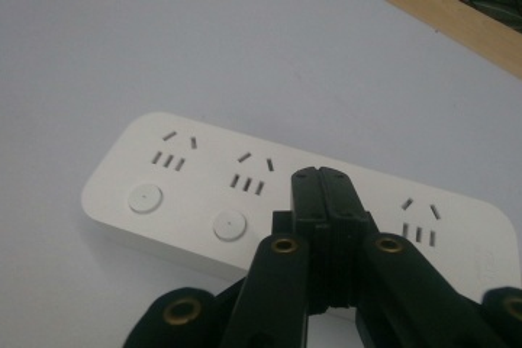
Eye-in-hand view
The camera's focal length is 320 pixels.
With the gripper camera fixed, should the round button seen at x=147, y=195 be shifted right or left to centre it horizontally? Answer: right
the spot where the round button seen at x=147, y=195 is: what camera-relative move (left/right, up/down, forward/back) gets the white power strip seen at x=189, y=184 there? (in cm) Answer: 1.8 centimeters left, 0.5 centimeters down, 0.5 centimeters back
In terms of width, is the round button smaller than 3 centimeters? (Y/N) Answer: Y
